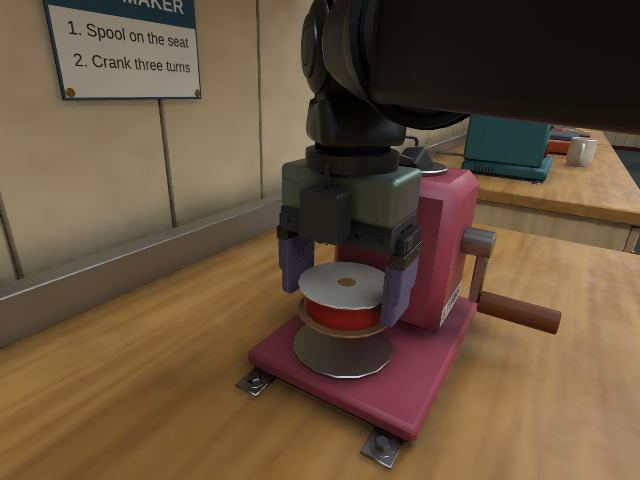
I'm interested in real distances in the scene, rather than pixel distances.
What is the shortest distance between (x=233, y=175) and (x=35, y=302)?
13.69 inches

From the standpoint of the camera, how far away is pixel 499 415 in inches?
12.41

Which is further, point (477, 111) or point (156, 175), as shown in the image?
point (156, 175)

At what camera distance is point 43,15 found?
0.383m

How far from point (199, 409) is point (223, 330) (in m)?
0.108

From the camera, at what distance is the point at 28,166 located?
1.314 feet

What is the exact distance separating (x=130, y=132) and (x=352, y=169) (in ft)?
1.163

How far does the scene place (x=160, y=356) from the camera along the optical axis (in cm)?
36.9

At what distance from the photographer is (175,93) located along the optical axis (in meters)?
0.523

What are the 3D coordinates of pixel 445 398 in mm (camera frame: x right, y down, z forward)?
(107, 135, 331)

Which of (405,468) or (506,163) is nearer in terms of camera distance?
(405,468)

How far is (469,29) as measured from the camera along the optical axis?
106 mm

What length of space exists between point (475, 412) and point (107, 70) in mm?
513

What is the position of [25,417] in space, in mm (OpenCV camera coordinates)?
(-226, 136, 298)

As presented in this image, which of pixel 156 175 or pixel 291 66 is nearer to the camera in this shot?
pixel 156 175

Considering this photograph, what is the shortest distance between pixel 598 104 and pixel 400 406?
0.883 ft

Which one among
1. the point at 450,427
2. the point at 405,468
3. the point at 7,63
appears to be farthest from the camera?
the point at 7,63

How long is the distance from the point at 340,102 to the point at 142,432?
277 millimetres

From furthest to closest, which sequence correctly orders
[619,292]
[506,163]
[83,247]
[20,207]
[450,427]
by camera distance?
1. [506,163]
2. [619,292]
3. [83,247]
4. [20,207]
5. [450,427]

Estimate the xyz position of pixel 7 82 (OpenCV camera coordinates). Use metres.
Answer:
(-0.298, -0.150, 0.371)

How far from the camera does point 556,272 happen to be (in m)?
0.571

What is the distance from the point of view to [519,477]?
0.265m

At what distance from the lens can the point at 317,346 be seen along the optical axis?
35.2cm
